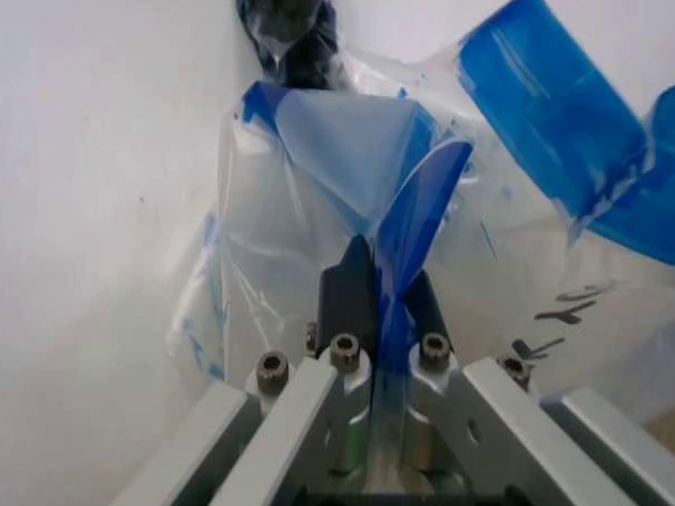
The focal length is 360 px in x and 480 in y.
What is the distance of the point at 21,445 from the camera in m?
0.27

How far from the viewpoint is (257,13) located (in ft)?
0.72

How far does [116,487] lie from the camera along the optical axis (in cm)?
30.9

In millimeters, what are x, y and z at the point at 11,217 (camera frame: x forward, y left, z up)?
(218, 201, 17)

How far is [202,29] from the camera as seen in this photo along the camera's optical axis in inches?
8.80

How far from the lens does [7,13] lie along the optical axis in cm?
19.0

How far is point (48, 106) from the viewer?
20.8cm

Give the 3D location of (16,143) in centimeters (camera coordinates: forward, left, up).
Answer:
(20.8, 18.8, 4.8)

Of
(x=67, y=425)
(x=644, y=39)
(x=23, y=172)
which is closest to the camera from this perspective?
(x=23, y=172)

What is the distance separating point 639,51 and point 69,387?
576 mm

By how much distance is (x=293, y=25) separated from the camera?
21.9 cm

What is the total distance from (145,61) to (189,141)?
0.142ft

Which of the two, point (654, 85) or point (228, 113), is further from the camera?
point (654, 85)

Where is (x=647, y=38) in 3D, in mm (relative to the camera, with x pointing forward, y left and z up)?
(373, -322, 167)

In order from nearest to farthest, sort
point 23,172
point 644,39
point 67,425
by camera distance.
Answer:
point 23,172
point 67,425
point 644,39

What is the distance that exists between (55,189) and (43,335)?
82mm

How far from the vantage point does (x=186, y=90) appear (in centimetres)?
23.1

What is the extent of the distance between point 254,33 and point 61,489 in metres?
0.31

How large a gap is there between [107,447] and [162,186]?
179 millimetres

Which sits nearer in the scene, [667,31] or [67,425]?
[67,425]

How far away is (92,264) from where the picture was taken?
0.24m

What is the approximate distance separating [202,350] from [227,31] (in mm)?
166

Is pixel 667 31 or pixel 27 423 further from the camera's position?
pixel 667 31
